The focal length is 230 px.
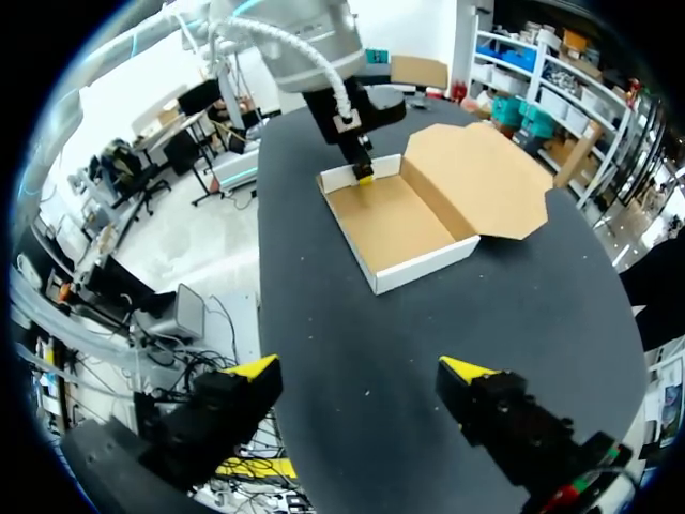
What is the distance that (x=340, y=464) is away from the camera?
165 millimetres

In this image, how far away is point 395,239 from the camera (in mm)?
292

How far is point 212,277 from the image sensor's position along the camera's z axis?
1.175 metres

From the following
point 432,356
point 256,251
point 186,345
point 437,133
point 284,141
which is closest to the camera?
point 432,356

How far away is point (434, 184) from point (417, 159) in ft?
0.206

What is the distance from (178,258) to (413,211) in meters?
1.726

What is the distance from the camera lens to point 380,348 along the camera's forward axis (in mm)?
226

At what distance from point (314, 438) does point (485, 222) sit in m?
0.308

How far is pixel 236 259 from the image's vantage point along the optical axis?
1.234 meters

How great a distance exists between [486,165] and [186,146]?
9.502 ft

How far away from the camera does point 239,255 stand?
1.246 metres

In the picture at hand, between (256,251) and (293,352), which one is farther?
(256,251)

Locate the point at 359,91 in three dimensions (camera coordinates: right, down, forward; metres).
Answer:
(0.001, -0.193, 0.178)

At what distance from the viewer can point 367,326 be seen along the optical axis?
23.9 centimetres

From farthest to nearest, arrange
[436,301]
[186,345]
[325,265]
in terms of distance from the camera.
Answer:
1. [186,345]
2. [325,265]
3. [436,301]

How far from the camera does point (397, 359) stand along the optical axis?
21.9cm

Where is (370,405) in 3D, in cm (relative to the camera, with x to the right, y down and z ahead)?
(1.3, 13.0, 19.7)

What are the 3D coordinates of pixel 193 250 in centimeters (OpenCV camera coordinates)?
(-120.0, -18.3, 130.5)

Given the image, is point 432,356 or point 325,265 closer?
point 432,356

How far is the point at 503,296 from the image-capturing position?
0.809ft

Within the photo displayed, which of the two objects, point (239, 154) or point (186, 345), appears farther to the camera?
point (239, 154)

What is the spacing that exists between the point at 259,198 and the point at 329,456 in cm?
39.7

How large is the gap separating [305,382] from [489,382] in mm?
191
